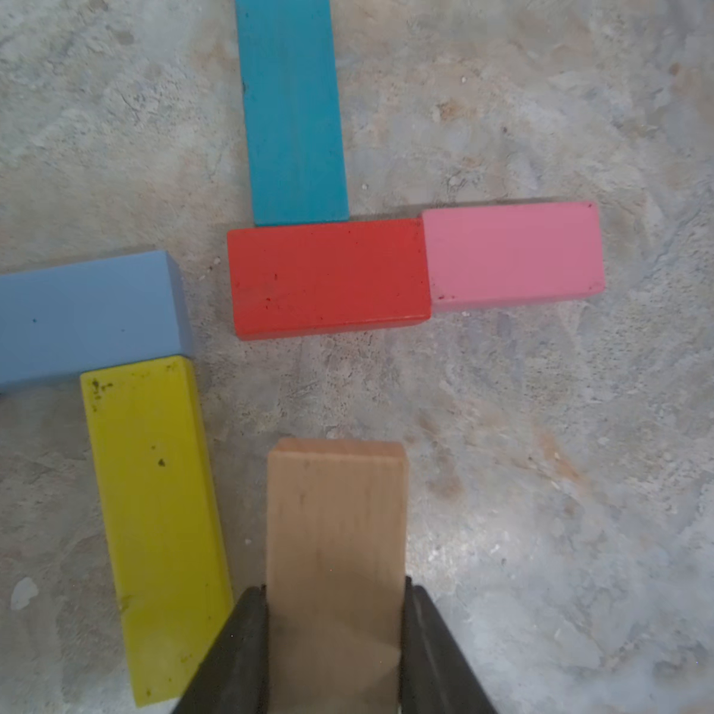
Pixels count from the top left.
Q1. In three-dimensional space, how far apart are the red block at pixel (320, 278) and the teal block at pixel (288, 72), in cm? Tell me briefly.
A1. Close to 6.5 cm.

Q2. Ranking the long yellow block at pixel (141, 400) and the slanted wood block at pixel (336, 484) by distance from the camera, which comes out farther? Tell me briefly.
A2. Farther: the long yellow block

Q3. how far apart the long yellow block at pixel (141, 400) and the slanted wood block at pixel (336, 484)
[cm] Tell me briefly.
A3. Straight line: 6.2 cm.

